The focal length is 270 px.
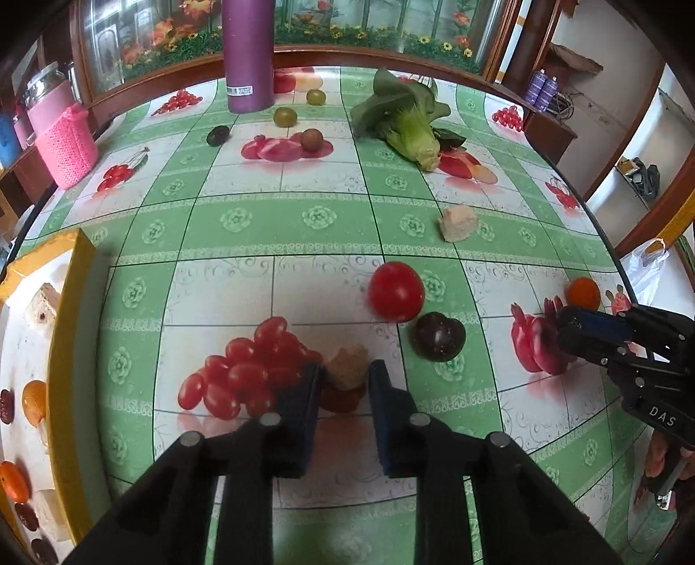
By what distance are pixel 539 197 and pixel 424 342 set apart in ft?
0.923

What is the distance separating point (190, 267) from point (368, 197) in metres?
0.137

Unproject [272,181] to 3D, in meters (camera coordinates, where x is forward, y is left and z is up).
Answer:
(0.193, 0.057, 0.095)

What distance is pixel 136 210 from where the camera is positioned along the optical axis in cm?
16.7

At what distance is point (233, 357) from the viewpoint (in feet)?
0.415

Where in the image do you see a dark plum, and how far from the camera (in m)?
(439, 336), 0.124 m

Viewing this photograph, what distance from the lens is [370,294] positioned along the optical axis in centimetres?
14.0

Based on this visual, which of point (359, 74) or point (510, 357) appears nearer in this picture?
point (510, 357)

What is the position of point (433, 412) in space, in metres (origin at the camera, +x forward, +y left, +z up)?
(0.125, -0.047, -0.059)

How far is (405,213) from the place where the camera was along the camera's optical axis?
0.190 metres

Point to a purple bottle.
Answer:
(247, 52)

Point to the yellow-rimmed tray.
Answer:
[72,330]

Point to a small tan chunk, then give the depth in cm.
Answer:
(348, 367), 11.7 cm

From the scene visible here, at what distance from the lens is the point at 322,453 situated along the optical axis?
0.362 ft

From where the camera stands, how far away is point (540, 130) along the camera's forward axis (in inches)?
32.41

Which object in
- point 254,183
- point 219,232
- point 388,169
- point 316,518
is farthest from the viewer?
point 388,169

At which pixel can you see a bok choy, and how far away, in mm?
(408, 119), 203 mm

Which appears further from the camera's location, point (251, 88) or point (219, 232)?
point (251, 88)

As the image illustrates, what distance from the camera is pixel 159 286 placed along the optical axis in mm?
139

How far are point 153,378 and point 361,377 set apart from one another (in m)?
0.111

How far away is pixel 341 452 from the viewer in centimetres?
11.2

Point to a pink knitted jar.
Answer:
(65,138)

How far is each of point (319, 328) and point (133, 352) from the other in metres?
0.113
